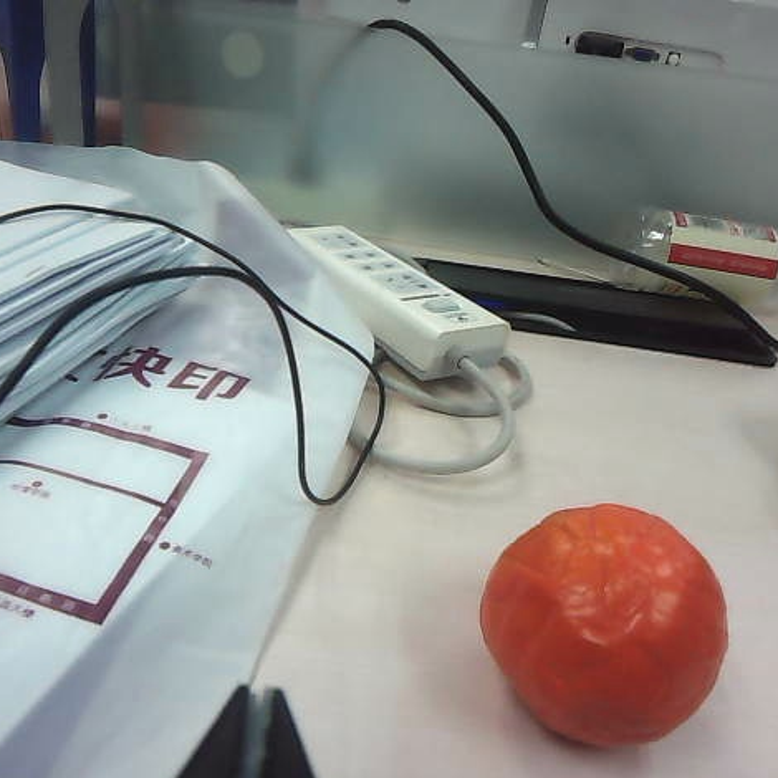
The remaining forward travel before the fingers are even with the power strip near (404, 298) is 37 centimeters.
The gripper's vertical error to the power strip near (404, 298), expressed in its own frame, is 9 centimeters down.
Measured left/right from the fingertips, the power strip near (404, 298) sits 5 centimeters to the right.
